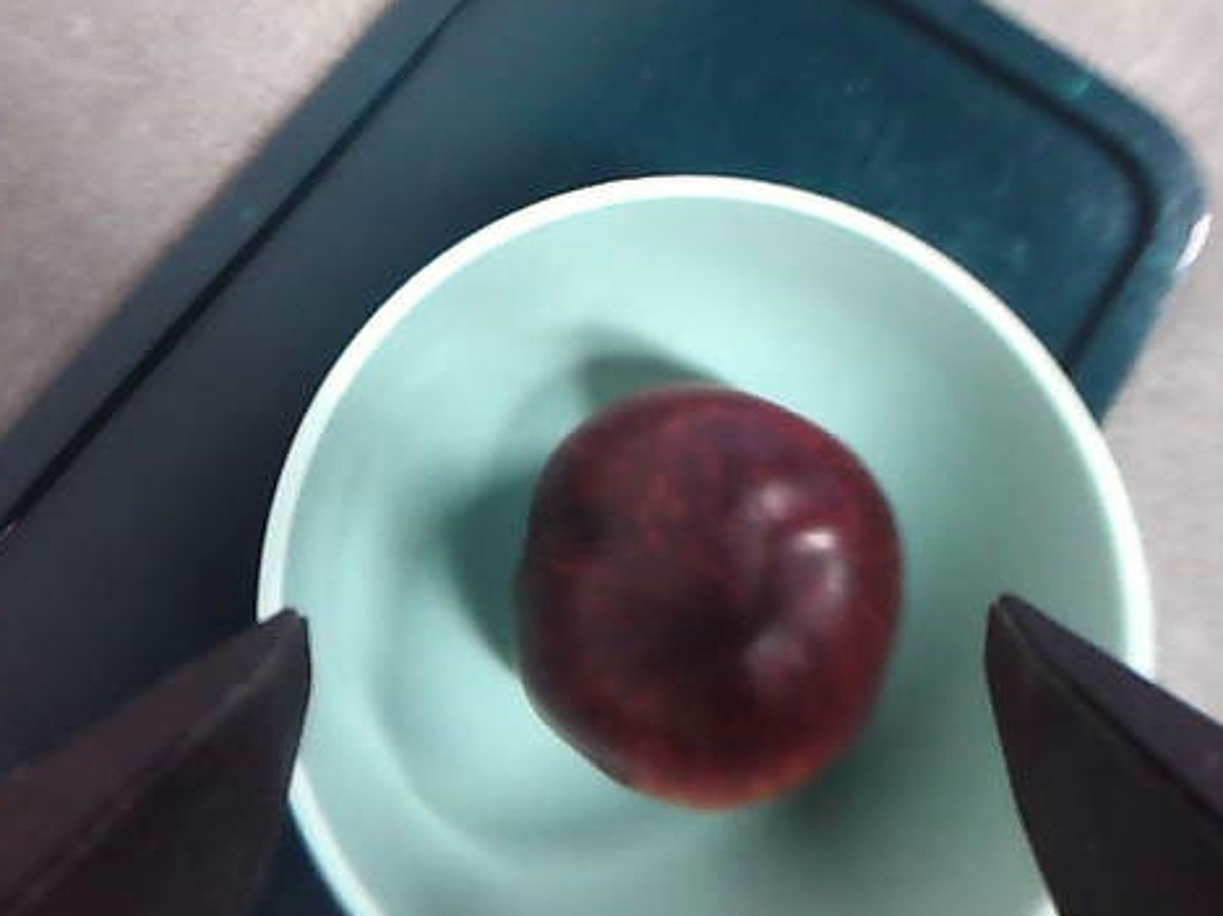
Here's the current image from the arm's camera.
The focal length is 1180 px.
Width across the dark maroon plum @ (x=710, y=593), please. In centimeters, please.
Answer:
5.6
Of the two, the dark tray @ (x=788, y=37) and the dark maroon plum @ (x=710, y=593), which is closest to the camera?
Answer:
dark maroon plum
